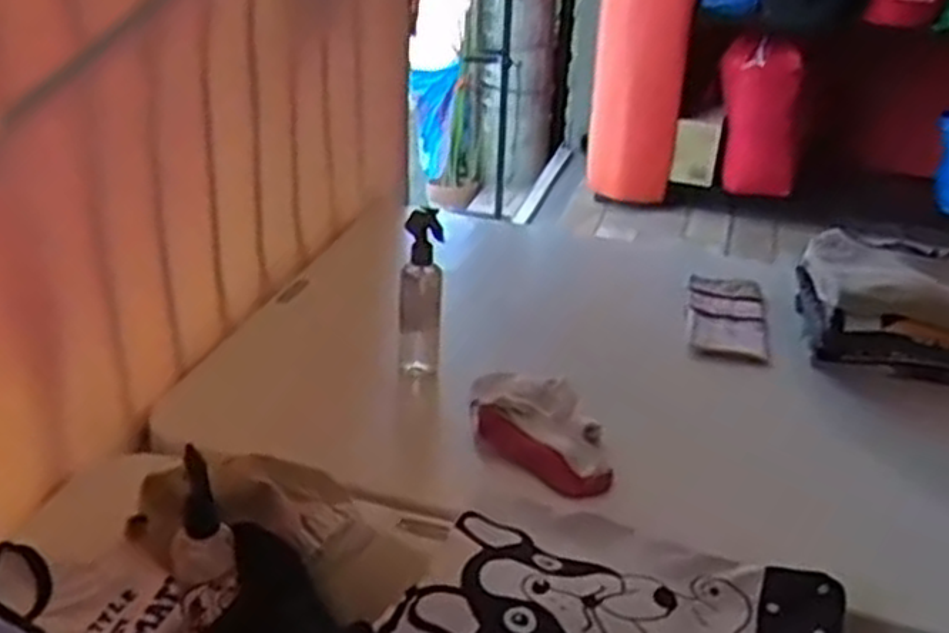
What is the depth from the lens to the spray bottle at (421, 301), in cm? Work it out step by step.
Edges: (423, 206), (417, 376)
Physical span across the view ~ 20.1 cm
Span in pixels = sqrt((423 - 417)**2 + (376 - 206)**2) = 170 px
Focal length ~ 1000 px
Distance from the camera = focal length * physical span / span in pixels = 1000 * 20.1 / 170 = 118.2 cm
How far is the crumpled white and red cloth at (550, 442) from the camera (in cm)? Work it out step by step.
Edges: (470, 388), (613, 473)
Physical span across the view ~ 17.9 cm
Span in pixels = sqrt((613 - 470)**2 + (473 - 388)**2) = 166 px
Distance from the camera = focal length * physical span / span in pixels = 1000 * 17.9 / 166 = 107.8 cm
